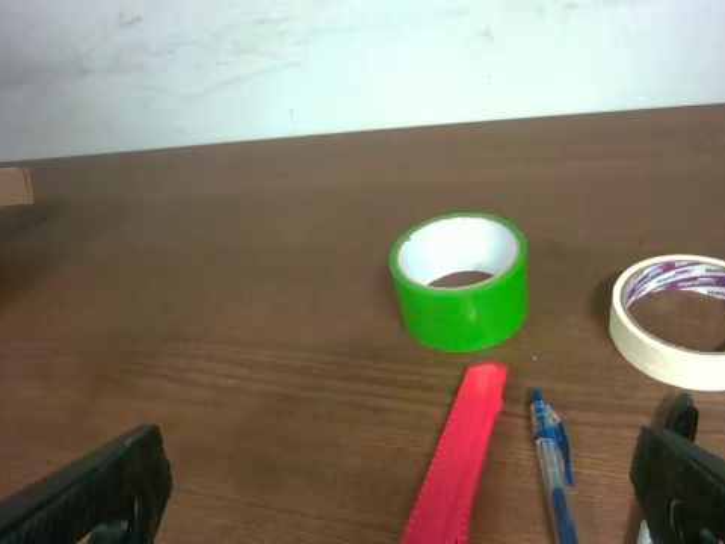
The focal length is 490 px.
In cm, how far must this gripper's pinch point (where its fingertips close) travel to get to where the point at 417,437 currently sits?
19.0

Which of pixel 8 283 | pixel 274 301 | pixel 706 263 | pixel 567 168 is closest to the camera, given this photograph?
pixel 706 263

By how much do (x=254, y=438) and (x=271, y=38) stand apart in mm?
501

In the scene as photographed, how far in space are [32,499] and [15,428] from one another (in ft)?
1.17

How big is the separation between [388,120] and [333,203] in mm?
187

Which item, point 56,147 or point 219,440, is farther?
point 56,147

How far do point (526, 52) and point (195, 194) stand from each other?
0.42 m

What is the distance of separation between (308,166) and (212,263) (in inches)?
7.36

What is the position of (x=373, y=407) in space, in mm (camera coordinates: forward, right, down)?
(297, 7, 82)

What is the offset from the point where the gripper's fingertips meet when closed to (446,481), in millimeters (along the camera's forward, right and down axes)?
(147, 34, 70)

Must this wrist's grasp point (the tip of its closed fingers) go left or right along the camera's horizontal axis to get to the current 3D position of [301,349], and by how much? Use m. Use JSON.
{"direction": "left", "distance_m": 0.051}

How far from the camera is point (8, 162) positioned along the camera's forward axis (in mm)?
893

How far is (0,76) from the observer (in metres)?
0.78

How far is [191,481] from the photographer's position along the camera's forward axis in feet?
0.95

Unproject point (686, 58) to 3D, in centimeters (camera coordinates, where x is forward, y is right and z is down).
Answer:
(48.5, 34.2, -22.6)

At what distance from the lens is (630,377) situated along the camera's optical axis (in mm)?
268

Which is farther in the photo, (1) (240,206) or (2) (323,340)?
(1) (240,206)

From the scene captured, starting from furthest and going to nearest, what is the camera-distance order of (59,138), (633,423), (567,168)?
(59,138) > (567,168) > (633,423)

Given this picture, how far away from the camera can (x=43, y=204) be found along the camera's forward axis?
689 mm

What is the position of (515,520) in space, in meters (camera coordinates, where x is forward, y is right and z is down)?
(0.226, 0.073, 0.118)

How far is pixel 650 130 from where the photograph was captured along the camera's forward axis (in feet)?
1.59

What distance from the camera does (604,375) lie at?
0.897 feet

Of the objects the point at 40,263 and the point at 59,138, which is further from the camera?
the point at 59,138

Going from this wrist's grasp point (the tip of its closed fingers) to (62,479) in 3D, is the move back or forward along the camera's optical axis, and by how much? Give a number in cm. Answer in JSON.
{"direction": "back", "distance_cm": 2.1}

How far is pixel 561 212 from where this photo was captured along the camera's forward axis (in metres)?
0.41

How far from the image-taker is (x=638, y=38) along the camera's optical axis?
48.9cm

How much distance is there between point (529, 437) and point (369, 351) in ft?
0.39
